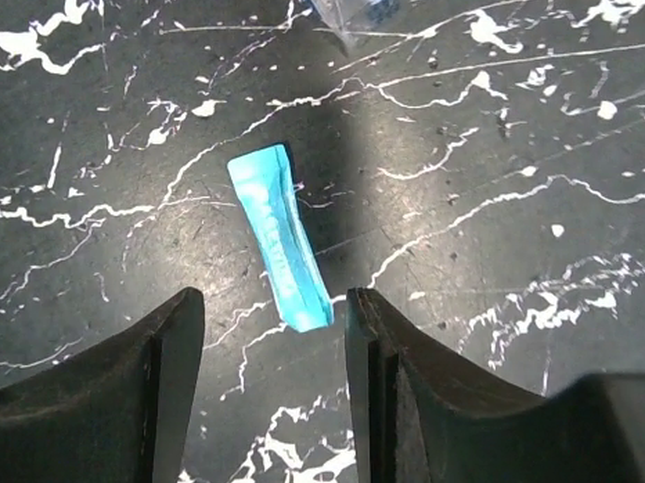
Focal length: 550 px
What is the distance between the camera and point (586, 61)? Tell me briefly.

20.5 cm.

How far off is point (546, 177) from point (36, 356)? Answer in a sentence.

It comes to 22.5 cm.

how far point (94, 244) from point (3, 270)
Answer in a sentence.

It's about 4.2 cm.

For point (94, 244) and point (487, 471), whose distance to the camera is larger? Answer in a sentence.

Point (94, 244) is deeper.

So how far away from us is point (36, 356) in this picture? Tell me briefly.

Maybe 23.2 cm.

From the camera, how far is point (3, 270)? Tell me briefly.

22.4 cm from the camera.

Range to point (546, 177)? Tell me briefly.

About 21.4 cm from the camera.

